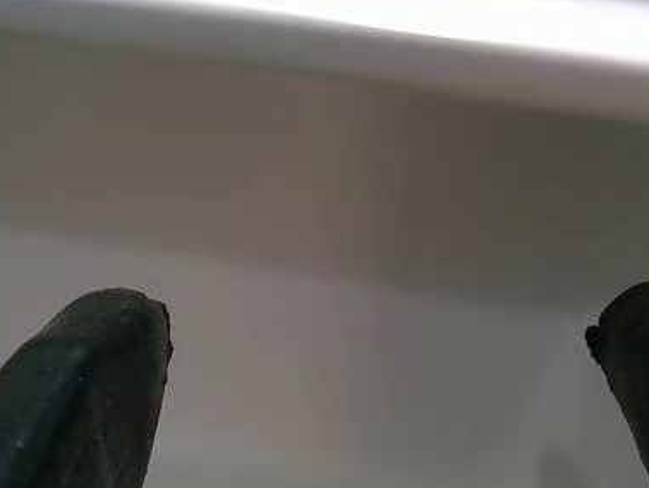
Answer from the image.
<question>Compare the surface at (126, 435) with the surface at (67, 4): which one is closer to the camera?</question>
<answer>The surface at (126, 435)</answer>
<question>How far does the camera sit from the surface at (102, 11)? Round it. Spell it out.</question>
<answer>Ten centimetres</answer>
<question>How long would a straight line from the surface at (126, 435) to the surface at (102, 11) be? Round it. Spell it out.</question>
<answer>Six centimetres</answer>
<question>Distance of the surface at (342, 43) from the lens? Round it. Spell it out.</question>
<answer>Ten centimetres</answer>
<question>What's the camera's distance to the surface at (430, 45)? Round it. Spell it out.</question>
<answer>Ten centimetres</answer>
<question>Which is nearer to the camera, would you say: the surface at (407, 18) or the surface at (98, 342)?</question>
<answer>The surface at (98, 342)</answer>
